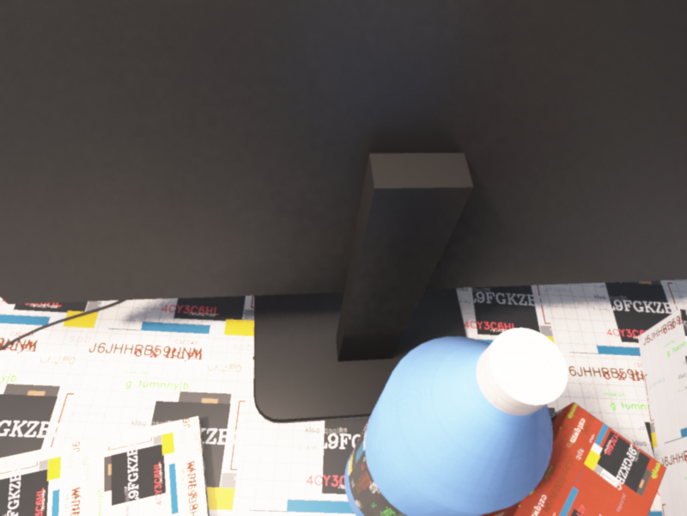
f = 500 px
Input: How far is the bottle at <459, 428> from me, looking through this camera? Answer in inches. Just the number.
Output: 9
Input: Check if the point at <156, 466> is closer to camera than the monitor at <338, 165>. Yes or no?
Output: no
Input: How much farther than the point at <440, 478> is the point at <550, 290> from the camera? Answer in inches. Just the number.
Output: 14
